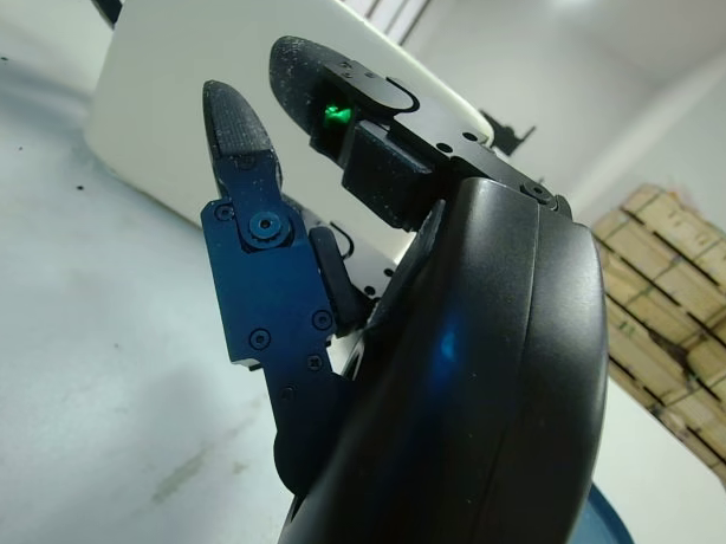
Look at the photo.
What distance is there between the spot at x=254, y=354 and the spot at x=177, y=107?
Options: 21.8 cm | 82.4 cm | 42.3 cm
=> 21.8 cm
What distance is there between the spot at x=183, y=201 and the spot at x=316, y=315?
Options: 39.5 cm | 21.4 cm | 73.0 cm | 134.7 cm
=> 21.4 cm
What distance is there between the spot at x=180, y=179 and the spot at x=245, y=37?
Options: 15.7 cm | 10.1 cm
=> 10.1 cm
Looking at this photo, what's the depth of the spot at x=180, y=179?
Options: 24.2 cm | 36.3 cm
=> 24.2 cm
